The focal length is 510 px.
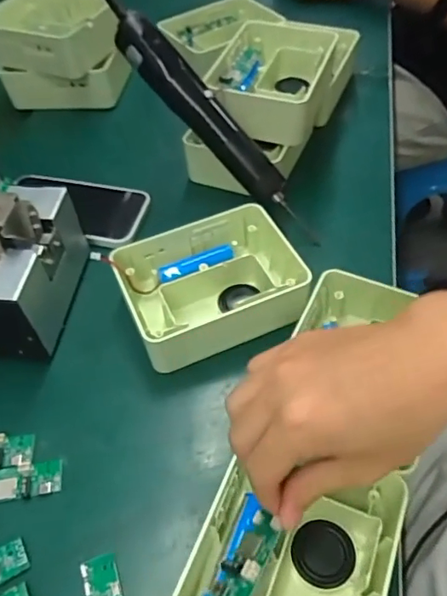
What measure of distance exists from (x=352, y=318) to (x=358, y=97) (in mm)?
346

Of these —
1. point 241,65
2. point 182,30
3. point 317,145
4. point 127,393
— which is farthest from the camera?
point 182,30

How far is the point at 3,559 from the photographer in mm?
323

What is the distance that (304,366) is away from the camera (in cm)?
25.7

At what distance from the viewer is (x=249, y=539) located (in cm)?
29.0

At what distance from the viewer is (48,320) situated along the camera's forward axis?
435mm

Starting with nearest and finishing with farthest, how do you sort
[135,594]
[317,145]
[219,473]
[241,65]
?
[135,594], [219,473], [241,65], [317,145]

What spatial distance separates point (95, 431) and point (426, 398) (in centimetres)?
24.5

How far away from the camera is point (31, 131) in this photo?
2.169 ft

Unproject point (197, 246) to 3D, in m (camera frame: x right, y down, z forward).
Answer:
(-0.023, -0.045, 0.459)

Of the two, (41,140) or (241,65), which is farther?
(41,140)

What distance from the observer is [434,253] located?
115.3cm

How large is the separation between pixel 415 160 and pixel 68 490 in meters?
0.84

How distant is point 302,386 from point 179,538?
0.527 feet

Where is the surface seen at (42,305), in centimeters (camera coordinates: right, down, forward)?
(-15.6, 0.7, 44.4)

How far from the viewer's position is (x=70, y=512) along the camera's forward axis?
344mm

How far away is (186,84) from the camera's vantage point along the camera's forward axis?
0.45 meters

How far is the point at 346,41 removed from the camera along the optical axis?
634 mm

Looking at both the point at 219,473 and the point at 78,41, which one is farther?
the point at 78,41

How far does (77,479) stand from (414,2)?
0.81 metres

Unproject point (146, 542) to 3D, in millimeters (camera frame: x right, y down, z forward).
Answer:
(-51, 161, 334)

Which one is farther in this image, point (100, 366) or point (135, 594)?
point (100, 366)

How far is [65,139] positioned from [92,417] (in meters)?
0.40
